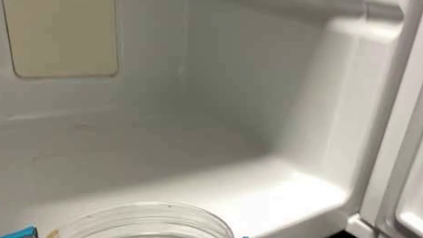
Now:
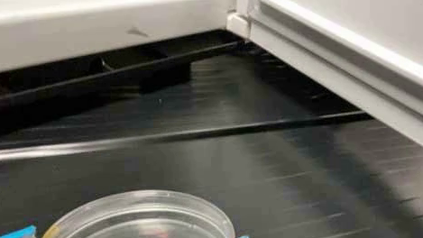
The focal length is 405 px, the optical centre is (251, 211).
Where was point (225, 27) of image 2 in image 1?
[343, 229]
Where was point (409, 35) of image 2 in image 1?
out of view
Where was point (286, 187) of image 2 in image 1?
out of view
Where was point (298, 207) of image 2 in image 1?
out of view
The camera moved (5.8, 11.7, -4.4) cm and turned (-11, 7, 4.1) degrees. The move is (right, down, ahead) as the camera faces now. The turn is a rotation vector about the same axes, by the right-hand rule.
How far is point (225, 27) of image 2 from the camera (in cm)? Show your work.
In image 1: (343, 229)
Lens distortion: small
With the camera's turn undone = (343, 229) rotated by (11, -7, -4.1) degrees = (291, 146)
Parallax in y = 146 - 27 = 119 px
Pixels from centre = 146 - 211 = -65 px
Depth = (focal length × move down - pixels from centre × move ahead) / parallax = (405 × 11.7 - (-65) × (-4.4)) / 119 = (4738.5 - 286) / 119 = 4452.5 / 119 = 37.4 cm
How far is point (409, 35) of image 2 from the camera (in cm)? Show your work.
In image 1: out of view, so can't triangulate
Depth ≈ 26.4 cm
